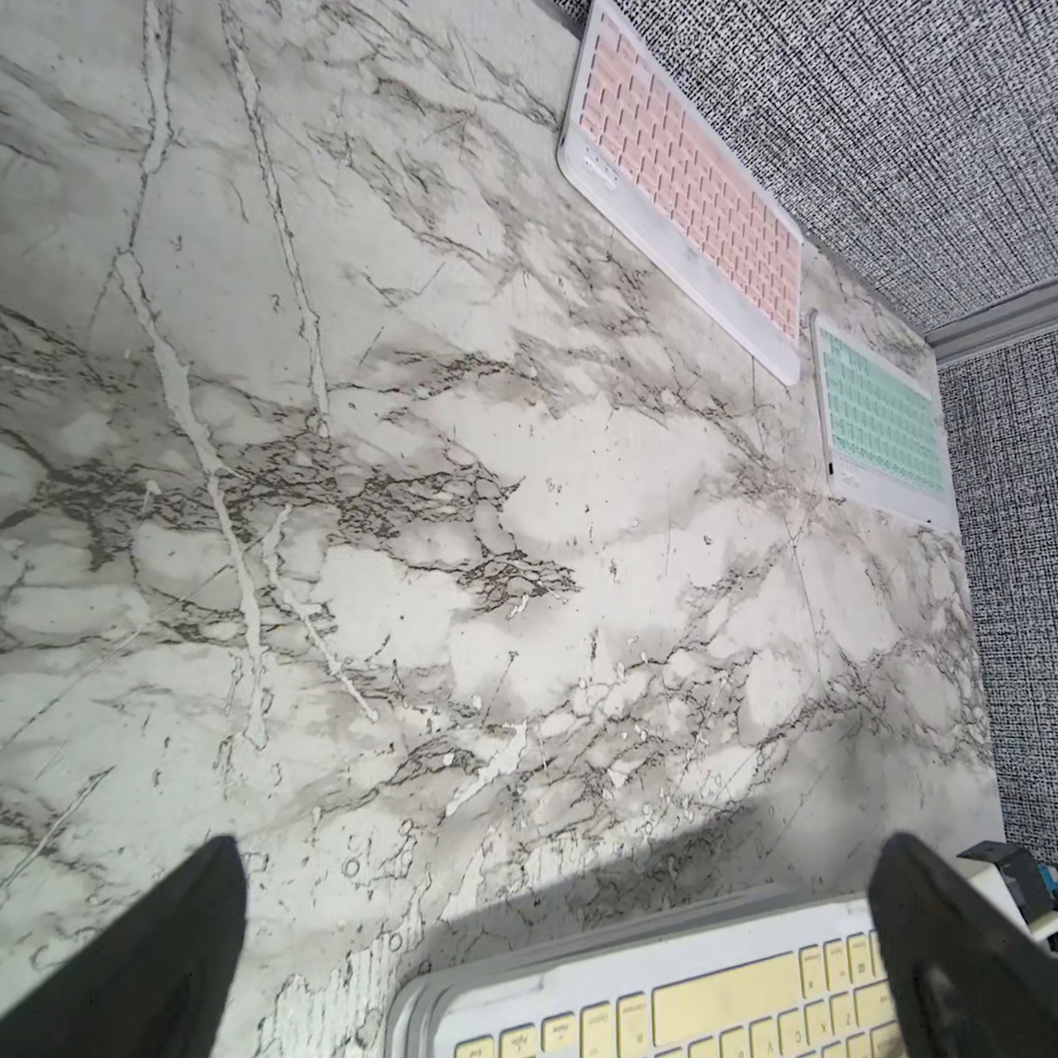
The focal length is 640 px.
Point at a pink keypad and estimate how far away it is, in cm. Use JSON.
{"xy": [666, 150], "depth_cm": 42.9}
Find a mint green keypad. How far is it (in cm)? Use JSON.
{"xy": [882, 424], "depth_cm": 58.3}
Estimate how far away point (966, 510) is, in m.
0.744
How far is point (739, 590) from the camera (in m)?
0.396
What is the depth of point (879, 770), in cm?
46.9
